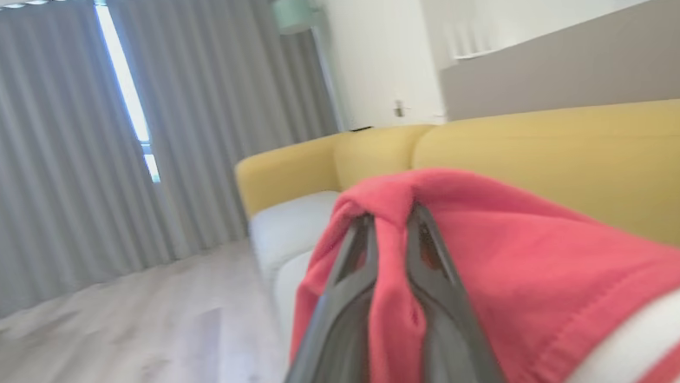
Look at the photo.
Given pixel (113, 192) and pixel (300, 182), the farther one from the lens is pixel (113, 192).
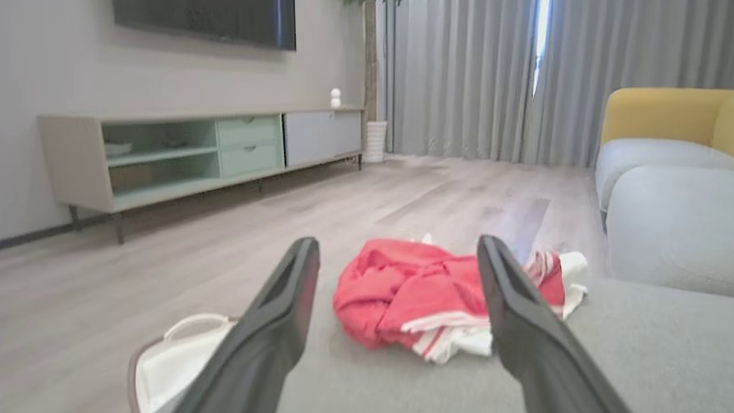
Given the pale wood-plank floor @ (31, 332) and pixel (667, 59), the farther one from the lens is pixel (667, 59).
